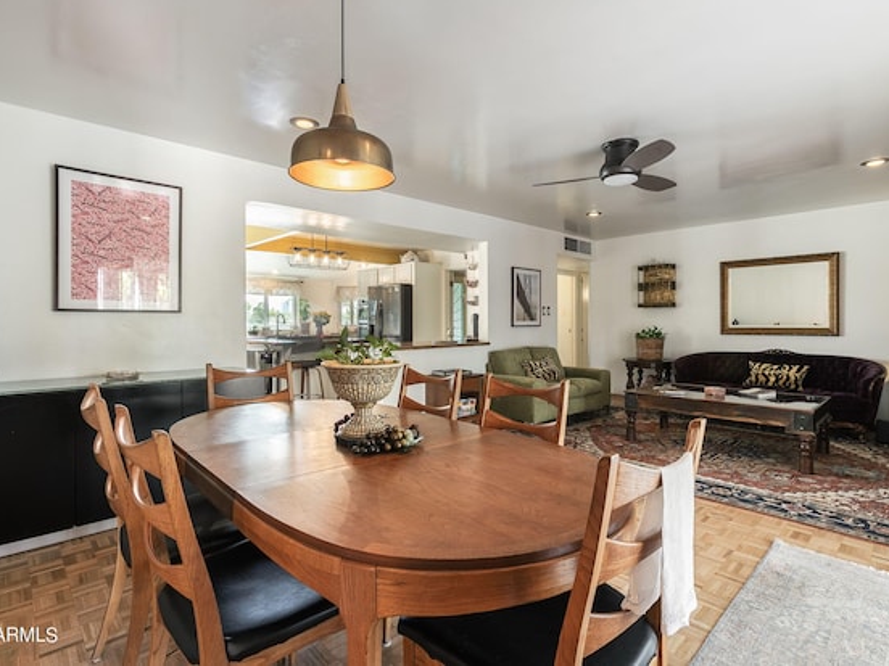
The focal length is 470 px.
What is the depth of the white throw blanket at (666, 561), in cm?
97.8
